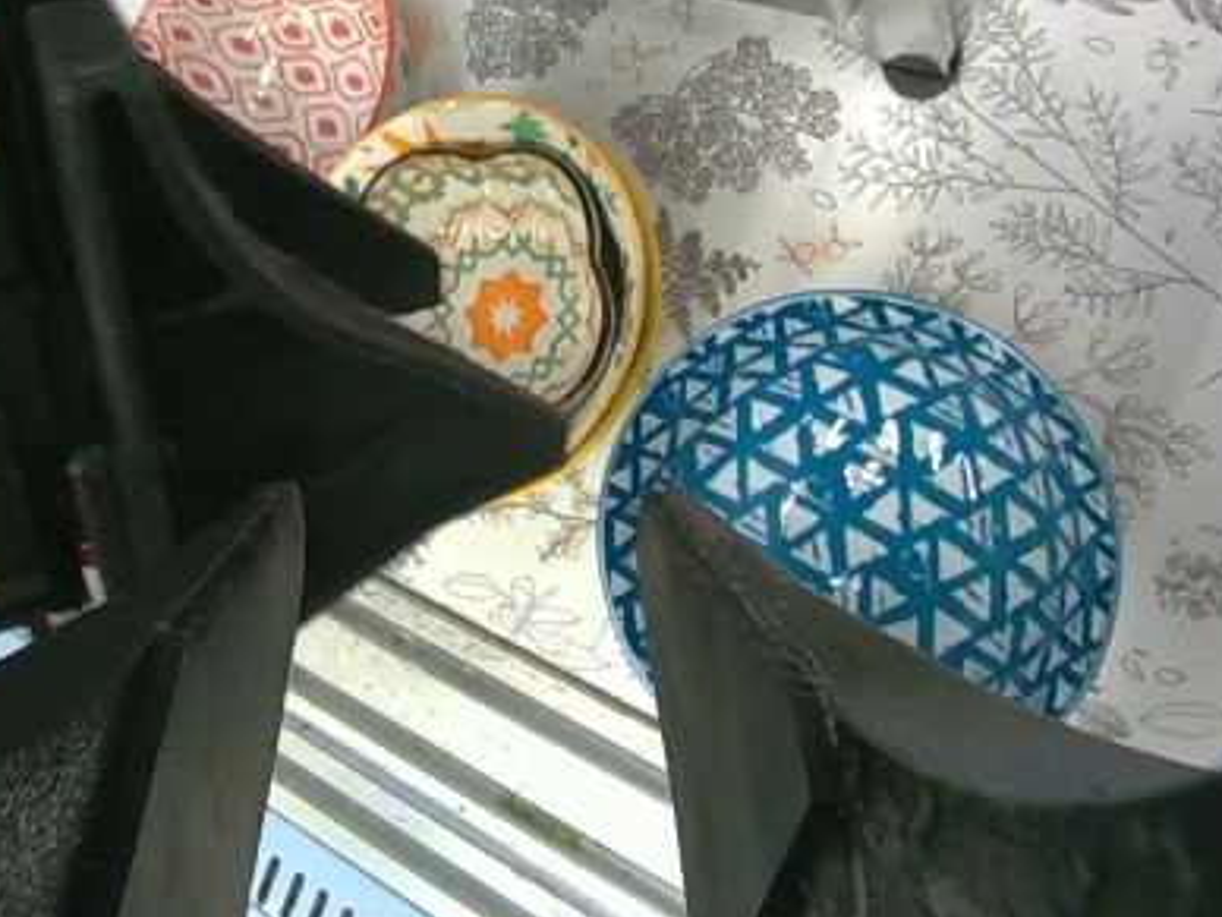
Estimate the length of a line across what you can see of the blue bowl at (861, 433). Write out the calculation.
Actual size ~ 11.3 cm
Edge pixels: (608, 470), (1116, 518)
Apparent size = sqrt((1116 - 608)**2 + (518 - 470)**2) = 510 px
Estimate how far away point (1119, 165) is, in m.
0.349
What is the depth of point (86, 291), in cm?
14.4
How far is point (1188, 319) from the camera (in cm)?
33.5
